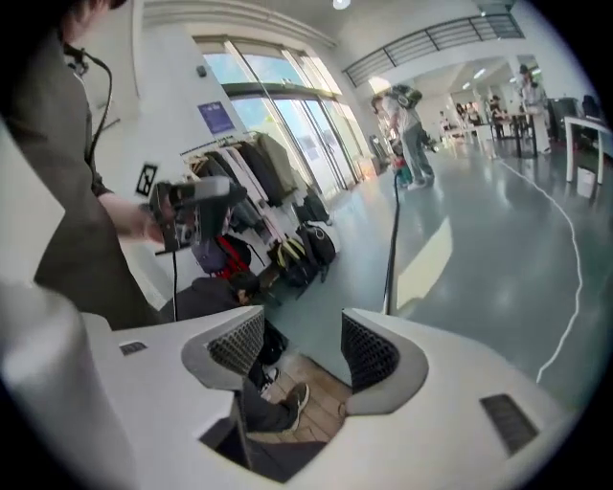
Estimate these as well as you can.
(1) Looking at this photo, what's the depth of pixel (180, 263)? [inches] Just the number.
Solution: 41.4
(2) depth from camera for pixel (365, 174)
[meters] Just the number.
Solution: 3.633
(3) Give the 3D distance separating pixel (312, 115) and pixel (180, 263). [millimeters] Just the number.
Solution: 3609
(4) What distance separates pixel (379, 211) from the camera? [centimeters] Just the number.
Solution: 181.8
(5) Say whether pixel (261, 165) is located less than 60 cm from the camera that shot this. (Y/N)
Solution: N
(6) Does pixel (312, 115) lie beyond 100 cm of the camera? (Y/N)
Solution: Y
